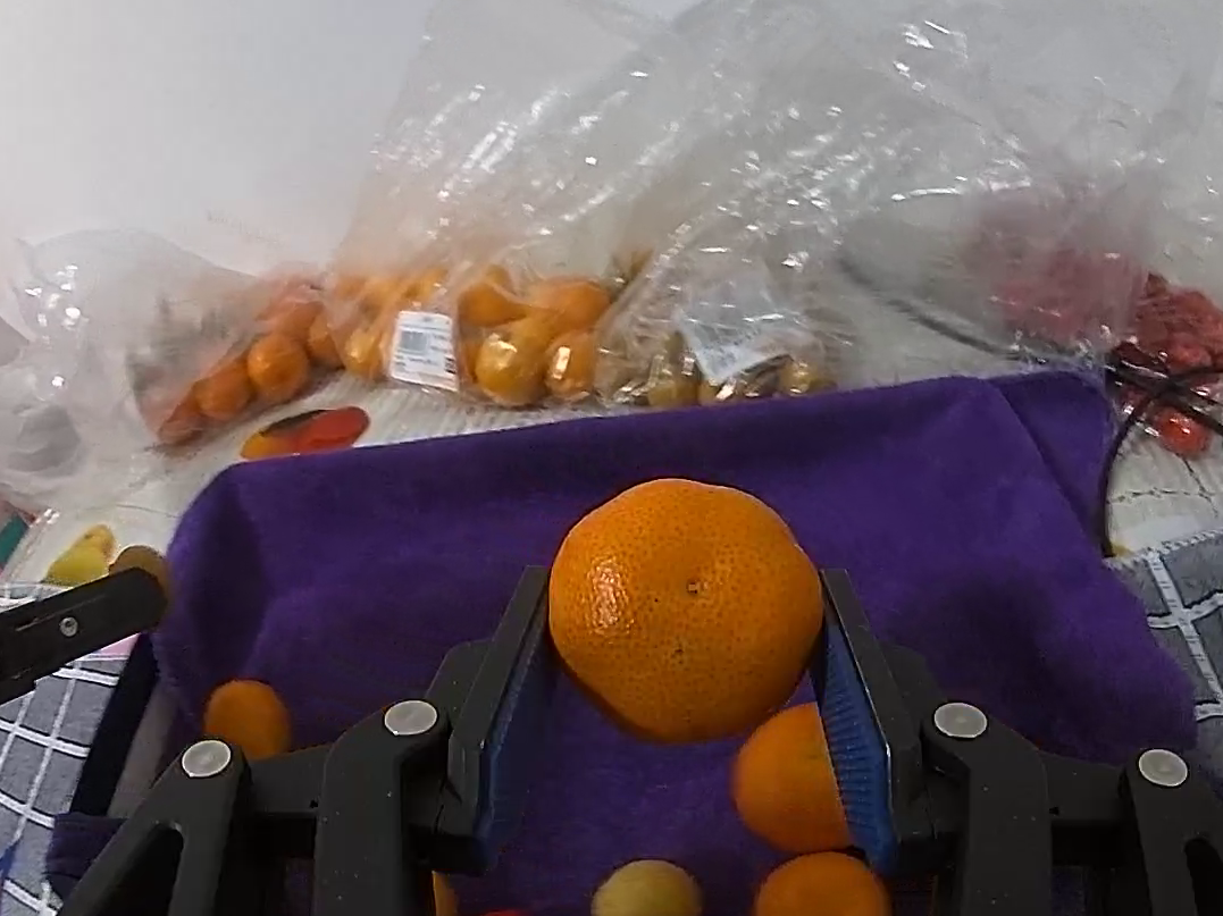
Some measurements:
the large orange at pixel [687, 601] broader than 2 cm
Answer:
yes
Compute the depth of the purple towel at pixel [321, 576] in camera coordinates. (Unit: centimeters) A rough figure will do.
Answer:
25
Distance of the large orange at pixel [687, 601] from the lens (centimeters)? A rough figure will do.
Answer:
10
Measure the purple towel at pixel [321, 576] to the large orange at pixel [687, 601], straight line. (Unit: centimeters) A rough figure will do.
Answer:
22
